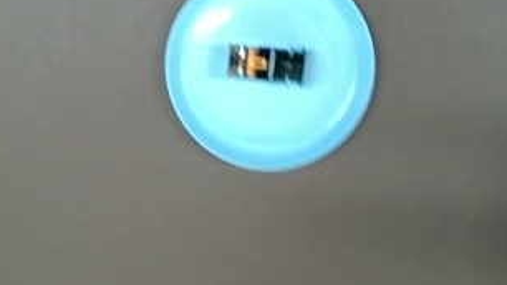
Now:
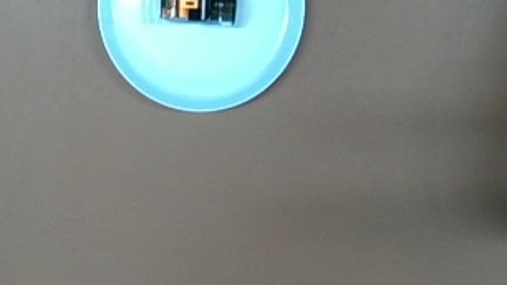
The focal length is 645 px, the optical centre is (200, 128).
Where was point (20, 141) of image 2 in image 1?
[82, 184]
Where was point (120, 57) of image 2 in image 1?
[184, 108]
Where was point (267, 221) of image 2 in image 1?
[322, 281]
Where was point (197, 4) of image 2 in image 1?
[266, 63]
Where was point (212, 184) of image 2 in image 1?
[269, 240]
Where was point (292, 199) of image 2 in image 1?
[349, 261]
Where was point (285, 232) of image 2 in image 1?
out of view
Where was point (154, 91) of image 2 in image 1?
[217, 145]
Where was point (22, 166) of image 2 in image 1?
[82, 208]
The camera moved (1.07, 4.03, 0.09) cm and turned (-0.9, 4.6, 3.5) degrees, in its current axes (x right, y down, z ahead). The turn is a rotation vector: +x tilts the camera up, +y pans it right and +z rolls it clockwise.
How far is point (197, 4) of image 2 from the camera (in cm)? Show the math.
In image 1: (266, 63)
Lens distortion: small
Without the rotation = (266, 63) rotated by (0.9, -4.6, -3.5) degrees = (210, 51)
Disparity in y = 51 - 4 = 47 px
Pixels from centre = 51 - 128 = -77 px
Depth = (focal length · move down - pixels from centre · move ahead) / disparity = (645 · 4.03 - (-77) · 0.09) / 47 = (2599.35 - (-6.93)) / 47 = 2606.28 / 47 = 55.5 cm
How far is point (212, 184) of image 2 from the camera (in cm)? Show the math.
In image 1: (269, 240)
Lens distortion: small
Without the rotation = (269, 240) rotated by (0.9, -4.6, -3.5) degrees = (223, 226)
Disparity in y = 226 - 184 = 42 px
Pixels from centre = 226 - 128 = 98 px
Depth = (focal length · move down - pixels from centre · move ahead) / disparity = (645 · 4.03 - 98 · 0.09) / 42 = (2599.35 - 8.82) / 42 = 2590.53 / 42 = 61.7 cm
